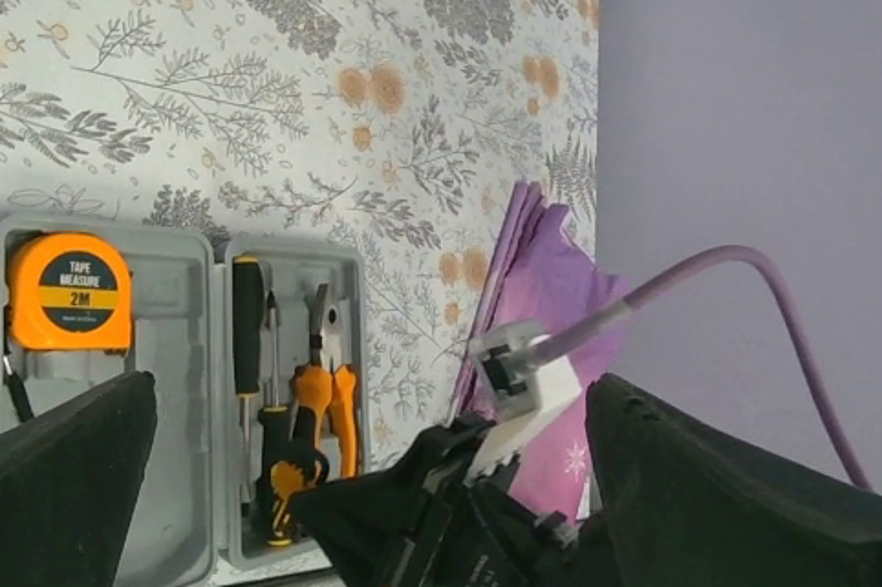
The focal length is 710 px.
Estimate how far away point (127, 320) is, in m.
0.368
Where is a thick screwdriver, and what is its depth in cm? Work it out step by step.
Location: (244, 273)
Opposite edges: (247, 255), (247, 485)
Apparent size = 485 - 255 = 230 px
Actual size: about 14.0 cm
Distance from the camera = focal length * actual size / apparent size = 710 * 14.0 / 230 = 43.2 cm
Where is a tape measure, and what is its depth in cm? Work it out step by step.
Location: (70, 282)
Opposite edges: (10, 291), (130, 291)
Apparent size = 130 - 10 = 120 px
Actual size: about 5.7 cm
Distance from the camera = focal length * actual size / apparent size = 710 * 5.7 / 120 = 33.7 cm
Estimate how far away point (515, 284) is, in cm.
66.9
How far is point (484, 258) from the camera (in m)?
0.663
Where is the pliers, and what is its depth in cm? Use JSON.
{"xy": [326, 383], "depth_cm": 46.9}
